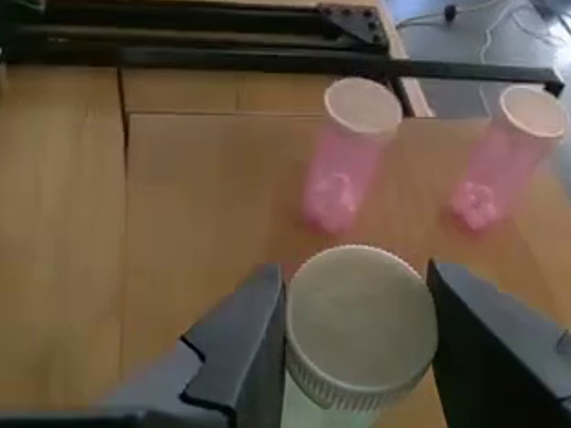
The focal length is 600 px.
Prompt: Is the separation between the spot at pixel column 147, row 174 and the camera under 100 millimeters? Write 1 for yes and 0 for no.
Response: 0

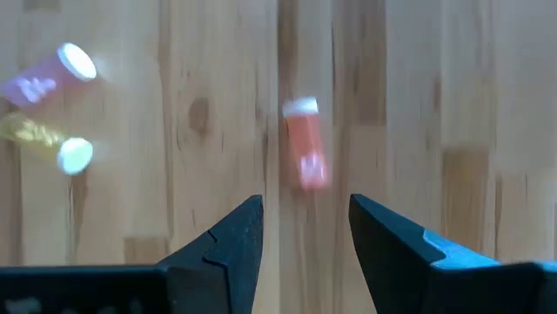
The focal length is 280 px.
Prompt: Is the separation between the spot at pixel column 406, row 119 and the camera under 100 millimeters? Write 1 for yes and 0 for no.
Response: 0

